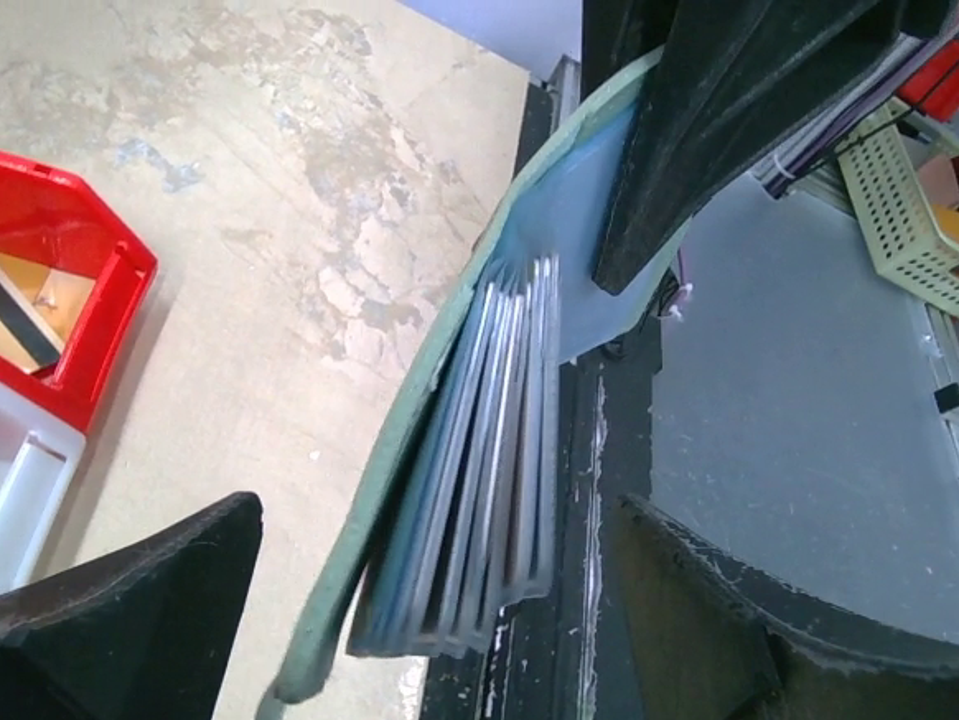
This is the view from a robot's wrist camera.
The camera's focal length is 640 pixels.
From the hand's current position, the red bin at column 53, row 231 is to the left.
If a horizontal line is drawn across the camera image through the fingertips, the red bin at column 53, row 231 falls above it.
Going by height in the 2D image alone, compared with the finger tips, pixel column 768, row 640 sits lower.
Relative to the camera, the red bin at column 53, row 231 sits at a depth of 357 millimeters.
